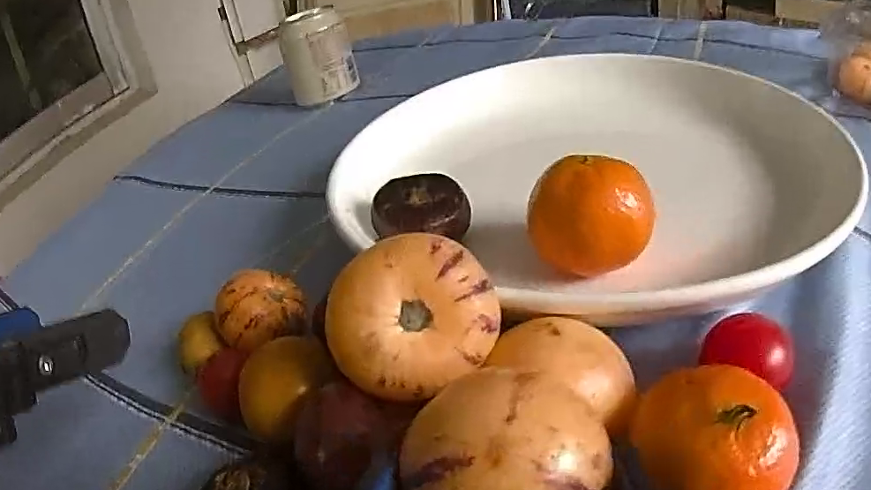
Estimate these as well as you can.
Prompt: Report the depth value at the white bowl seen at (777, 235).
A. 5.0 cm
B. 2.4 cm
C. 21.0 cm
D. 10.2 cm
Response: C. 21.0 cm

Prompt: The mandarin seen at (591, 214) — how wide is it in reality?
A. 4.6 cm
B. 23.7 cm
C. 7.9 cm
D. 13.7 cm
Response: A. 4.6 cm

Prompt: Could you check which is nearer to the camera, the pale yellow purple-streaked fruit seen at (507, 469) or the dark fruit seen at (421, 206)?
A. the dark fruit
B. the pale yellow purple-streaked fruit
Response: B. the pale yellow purple-streaked fruit

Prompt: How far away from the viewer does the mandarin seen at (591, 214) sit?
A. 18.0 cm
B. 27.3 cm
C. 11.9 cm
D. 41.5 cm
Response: A. 18.0 cm

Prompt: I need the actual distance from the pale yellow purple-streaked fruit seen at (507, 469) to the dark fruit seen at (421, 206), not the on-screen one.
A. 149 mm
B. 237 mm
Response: A. 149 mm

